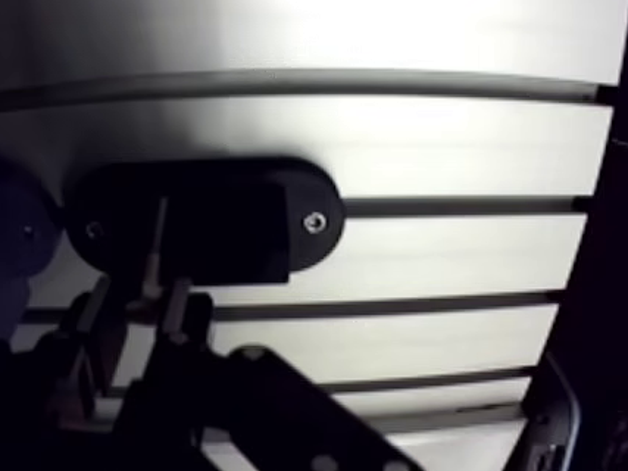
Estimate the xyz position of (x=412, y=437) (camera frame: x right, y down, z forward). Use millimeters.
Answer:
(54, 106, 281)

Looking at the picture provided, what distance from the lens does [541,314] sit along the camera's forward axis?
0.851 feet

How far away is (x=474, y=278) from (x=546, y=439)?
0.13 m

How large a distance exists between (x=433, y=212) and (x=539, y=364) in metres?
0.14

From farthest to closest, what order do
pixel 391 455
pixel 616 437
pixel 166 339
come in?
pixel 616 437 → pixel 166 339 → pixel 391 455

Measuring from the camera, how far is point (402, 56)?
0.615 ft

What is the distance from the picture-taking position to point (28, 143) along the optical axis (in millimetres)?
188

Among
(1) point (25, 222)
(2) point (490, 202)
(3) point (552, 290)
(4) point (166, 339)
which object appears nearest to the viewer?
(4) point (166, 339)

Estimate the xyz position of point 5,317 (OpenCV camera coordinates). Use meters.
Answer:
(-0.118, 0.031, 0.191)

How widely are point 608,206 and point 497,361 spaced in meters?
1.38

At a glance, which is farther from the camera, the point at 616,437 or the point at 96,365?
the point at 616,437

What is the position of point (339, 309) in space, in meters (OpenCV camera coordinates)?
(0.011, 0.033, 0.248)

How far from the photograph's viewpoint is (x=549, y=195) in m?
0.23

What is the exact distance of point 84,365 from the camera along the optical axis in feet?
0.42

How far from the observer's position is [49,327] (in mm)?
232

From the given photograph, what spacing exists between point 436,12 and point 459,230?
0.296 ft

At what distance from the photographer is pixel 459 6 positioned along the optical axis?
180 millimetres

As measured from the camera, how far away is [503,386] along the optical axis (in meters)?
0.28

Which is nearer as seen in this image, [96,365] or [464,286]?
[96,365]

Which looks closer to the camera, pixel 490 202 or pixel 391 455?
pixel 391 455

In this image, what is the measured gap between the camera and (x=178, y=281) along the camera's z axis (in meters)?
0.17

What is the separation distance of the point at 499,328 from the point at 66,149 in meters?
0.21

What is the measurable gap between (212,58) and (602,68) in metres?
0.15
